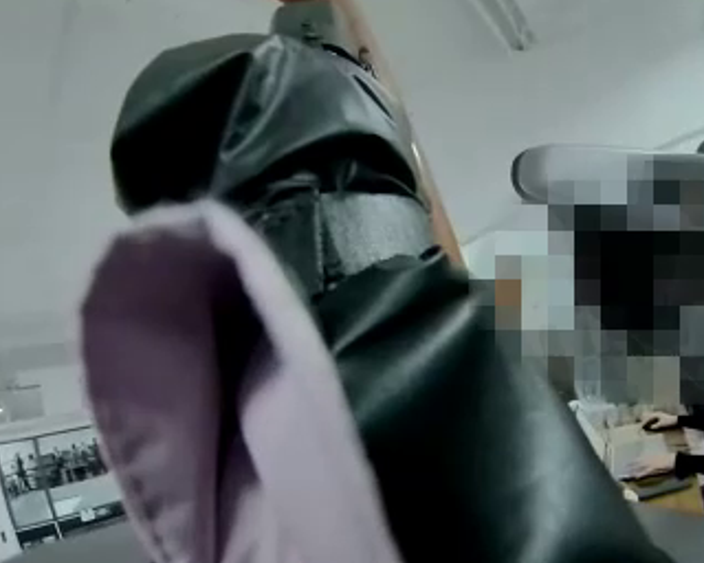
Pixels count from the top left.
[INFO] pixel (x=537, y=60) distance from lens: 221.6 cm
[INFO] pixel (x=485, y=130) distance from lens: 257.1 cm
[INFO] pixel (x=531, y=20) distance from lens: 203.2 cm
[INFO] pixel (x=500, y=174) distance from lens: 251.4 cm
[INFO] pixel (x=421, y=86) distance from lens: 282.2 cm
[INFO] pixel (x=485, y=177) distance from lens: 260.3 cm
